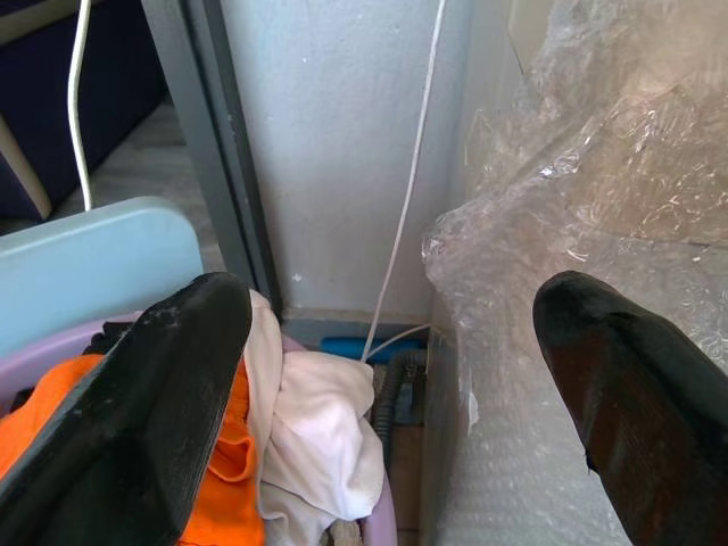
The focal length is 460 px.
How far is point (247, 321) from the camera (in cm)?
10.8
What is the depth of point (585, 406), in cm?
8.5
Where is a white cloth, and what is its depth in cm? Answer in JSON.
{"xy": [322, 469], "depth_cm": 27.6}
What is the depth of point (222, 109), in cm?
69.4
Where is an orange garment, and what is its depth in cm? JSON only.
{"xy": [223, 520], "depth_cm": 22.5}
